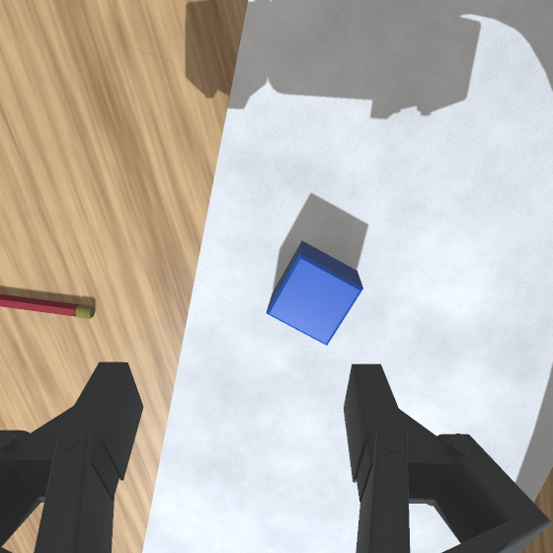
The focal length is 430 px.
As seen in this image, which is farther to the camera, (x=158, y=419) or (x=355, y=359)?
(x=158, y=419)

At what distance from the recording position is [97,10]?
8.36 inches

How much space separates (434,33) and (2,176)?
0.781 ft

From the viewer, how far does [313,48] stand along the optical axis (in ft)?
0.680

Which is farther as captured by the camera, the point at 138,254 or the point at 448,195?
the point at 138,254

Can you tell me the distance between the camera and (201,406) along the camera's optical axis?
0.269m

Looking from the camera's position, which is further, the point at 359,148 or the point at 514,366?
the point at 514,366

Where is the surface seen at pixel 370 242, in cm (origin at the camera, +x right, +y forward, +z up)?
(5.1, 23.1, 1.8)

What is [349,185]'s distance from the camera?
224 millimetres

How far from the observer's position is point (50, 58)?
221mm

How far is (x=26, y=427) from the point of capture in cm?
28.8

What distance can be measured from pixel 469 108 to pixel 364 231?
0.077 m

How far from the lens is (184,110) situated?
22.2 centimetres

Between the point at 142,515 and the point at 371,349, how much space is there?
202 millimetres

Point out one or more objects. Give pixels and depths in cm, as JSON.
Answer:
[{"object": "pencil", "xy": [47, 306], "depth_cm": 25.2}, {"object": "cube", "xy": [315, 293], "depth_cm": 20.5}]

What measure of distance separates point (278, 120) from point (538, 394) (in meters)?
0.212

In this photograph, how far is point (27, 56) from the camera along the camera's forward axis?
22.1cm

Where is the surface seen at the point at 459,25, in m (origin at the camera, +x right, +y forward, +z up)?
(0.085, 0.199, 0.117)
